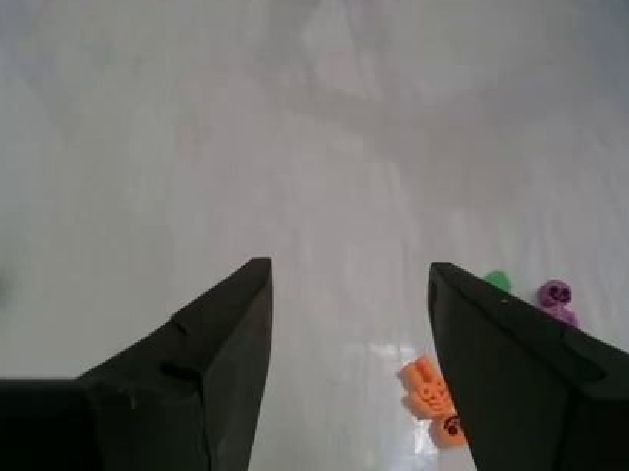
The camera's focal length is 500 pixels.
Fingertips to the orange trinket near column 426, row 394, what's the distance? Use centimetres. No need to be exact. Format: JSON -> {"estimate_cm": 12}
